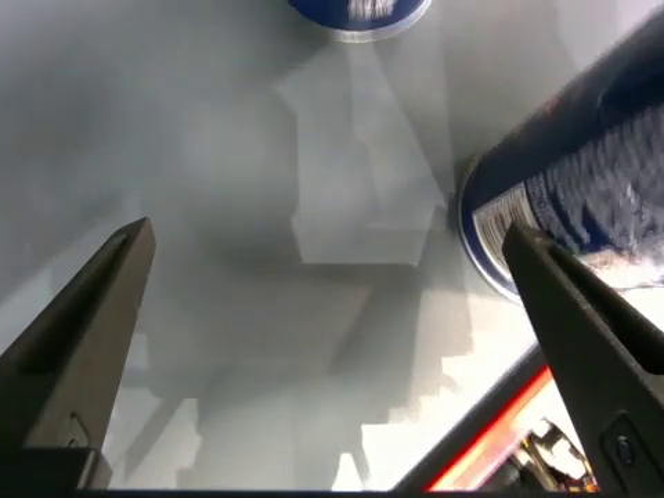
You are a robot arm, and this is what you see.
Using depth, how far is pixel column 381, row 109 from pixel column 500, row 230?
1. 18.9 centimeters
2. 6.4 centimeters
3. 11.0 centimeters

2

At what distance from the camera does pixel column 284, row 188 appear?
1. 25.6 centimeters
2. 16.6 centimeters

2

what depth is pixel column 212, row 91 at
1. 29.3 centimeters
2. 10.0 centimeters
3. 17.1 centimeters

3

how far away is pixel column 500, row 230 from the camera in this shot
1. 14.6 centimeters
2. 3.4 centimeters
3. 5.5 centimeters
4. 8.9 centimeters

1

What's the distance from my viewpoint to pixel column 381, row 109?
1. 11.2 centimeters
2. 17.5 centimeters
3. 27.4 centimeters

2

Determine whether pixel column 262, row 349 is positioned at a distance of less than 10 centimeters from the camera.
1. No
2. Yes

1

